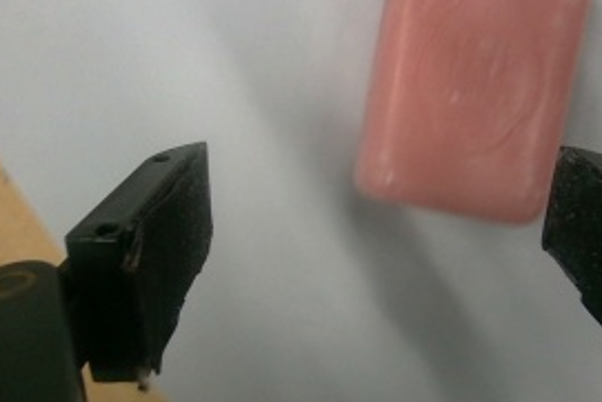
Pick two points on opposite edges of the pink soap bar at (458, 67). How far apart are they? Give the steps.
Actual size ≈ 5.1 cm
Edge pixels: (377, 52), (569, 89)
Apparent size = √((569 − 377)² + (89 − 52)²) = 196 px
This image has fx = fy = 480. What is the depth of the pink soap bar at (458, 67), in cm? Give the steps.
Depth = focal length × actual size ÷ apparent size = 480 × 5.1 ÷ 196 = 12.5 cm
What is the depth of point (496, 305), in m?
0.162
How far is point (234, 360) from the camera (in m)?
0.166
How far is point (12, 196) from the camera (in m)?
0.163
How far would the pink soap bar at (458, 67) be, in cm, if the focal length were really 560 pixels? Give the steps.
Depth = focal length × actual size ÷ apparent size = 560 × 5.1 ÷ 196 = 14.6 cm
